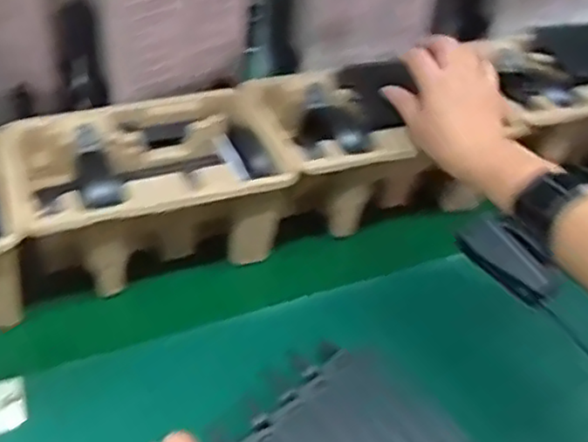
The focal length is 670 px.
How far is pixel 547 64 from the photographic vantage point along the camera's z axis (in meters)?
0.749

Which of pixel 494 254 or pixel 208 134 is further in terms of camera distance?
pixel 208 134

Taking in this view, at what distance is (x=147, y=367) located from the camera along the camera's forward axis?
55.2 cm

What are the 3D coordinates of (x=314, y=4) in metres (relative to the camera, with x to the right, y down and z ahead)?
(0.019, -0.215, 0.654)

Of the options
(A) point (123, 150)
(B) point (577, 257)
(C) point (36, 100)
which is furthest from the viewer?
(C) point (36, 100)

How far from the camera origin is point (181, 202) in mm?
525

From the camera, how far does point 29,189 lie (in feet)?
1.703

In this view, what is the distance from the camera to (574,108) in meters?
0.677

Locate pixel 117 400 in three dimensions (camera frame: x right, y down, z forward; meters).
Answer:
(-0.147, 0.146, 0.549)

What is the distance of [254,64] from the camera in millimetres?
785

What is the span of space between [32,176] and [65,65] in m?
0.191

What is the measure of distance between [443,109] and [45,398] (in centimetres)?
40.8

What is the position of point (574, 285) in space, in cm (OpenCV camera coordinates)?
(18.9, 4.1, 50.2)

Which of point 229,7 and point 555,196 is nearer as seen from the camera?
point 555,196

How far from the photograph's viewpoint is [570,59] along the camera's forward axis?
0.788 m

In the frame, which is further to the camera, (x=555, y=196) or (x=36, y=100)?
(x=36, y=100)

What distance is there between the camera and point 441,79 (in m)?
0.582

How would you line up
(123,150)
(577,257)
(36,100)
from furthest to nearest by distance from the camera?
(36,100) > (123,150) > (577,257)

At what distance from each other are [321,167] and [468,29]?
1.189 feet

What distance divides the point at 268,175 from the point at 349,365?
16.0cm

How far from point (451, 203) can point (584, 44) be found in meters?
0.245

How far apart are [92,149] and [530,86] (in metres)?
0.441

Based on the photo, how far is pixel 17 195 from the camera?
502mm
